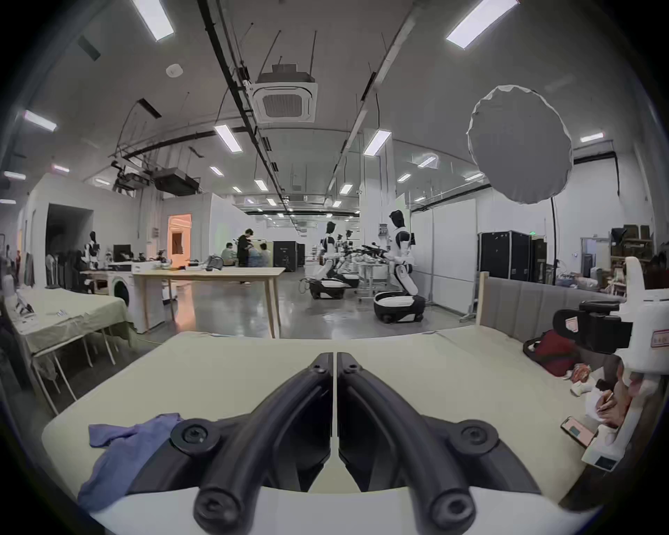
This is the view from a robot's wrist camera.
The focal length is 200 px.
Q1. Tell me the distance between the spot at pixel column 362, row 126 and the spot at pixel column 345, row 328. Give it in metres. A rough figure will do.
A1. about 6.03 metres

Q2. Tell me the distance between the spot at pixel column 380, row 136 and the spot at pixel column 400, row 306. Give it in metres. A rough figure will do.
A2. about 3.39 metres

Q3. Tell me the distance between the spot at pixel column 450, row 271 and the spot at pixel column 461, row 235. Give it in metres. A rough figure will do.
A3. about 0.62 metres

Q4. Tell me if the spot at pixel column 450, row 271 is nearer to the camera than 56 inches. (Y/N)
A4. N

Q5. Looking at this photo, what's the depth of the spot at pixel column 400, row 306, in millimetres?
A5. about 2433 millimetres

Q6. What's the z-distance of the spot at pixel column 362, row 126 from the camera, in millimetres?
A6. about 5234 millimetres

